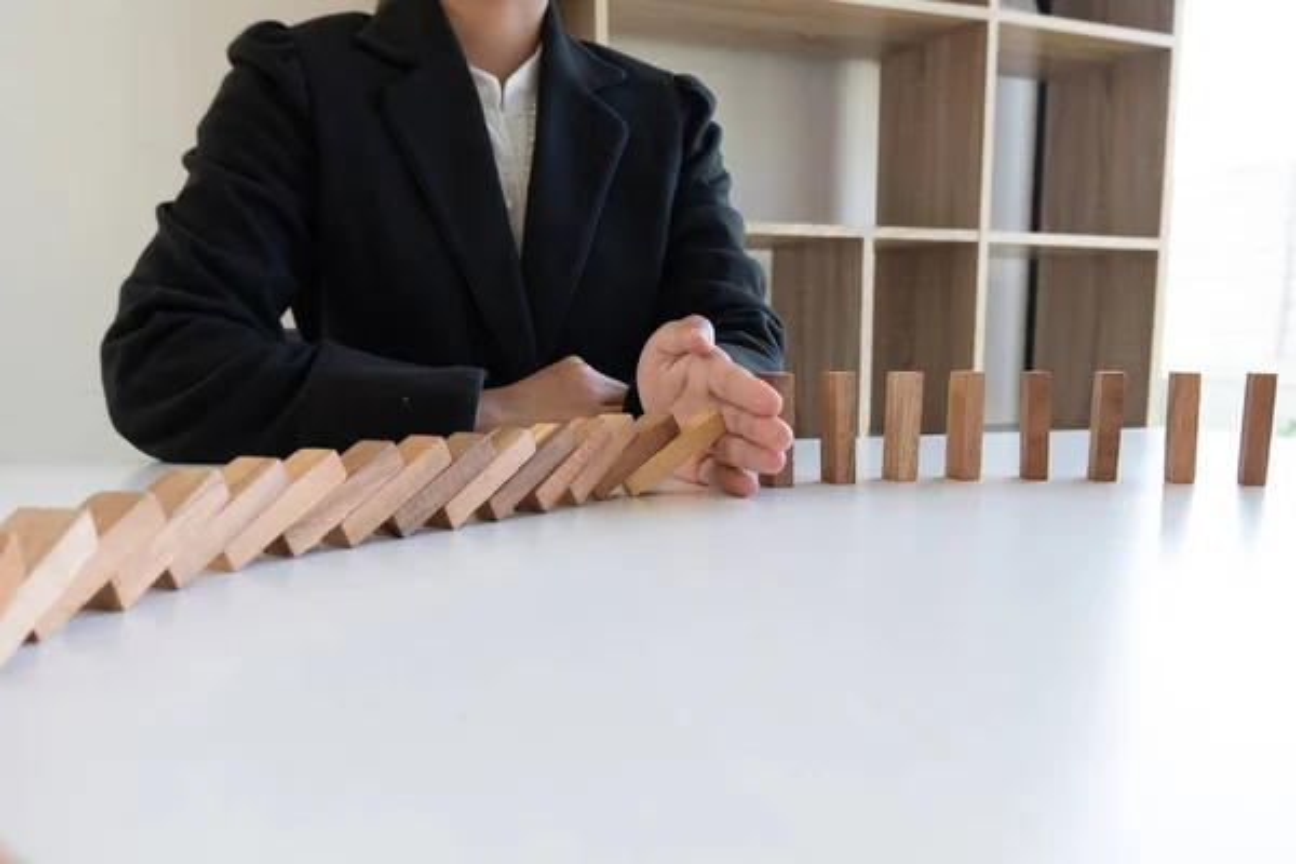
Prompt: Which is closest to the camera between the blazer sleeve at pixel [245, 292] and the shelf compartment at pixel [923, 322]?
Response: The blazer sleeve.

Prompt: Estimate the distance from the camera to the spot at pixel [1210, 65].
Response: Approximately 2.56 m.

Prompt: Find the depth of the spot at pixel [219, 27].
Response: Approximately 1.85 m.

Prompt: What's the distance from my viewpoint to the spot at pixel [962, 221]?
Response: Approximately 2.08 m.

